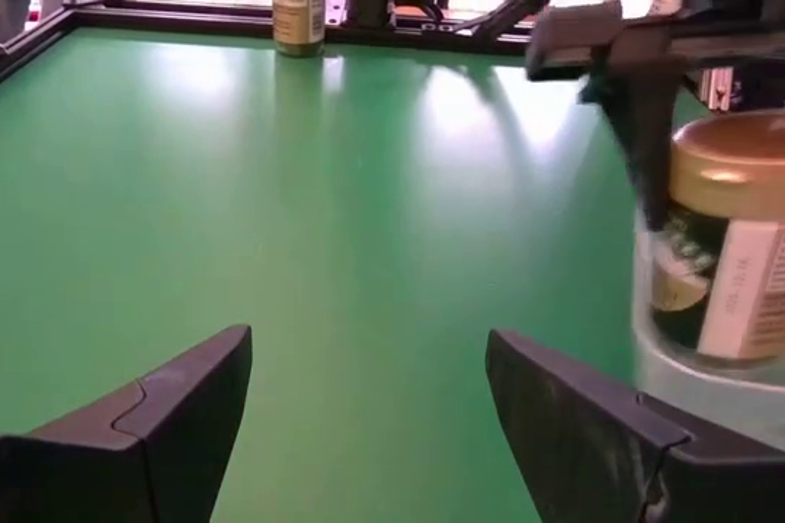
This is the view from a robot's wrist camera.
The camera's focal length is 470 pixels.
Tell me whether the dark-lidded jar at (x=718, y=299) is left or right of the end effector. right
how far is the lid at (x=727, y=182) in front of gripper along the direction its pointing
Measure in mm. 84
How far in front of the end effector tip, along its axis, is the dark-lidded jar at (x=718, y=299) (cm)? 7.9
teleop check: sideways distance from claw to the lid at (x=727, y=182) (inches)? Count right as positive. 5.7
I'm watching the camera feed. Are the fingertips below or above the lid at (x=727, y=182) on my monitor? below
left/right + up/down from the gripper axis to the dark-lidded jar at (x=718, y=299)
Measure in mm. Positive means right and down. [150, 23]
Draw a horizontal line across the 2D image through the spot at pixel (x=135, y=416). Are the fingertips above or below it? above
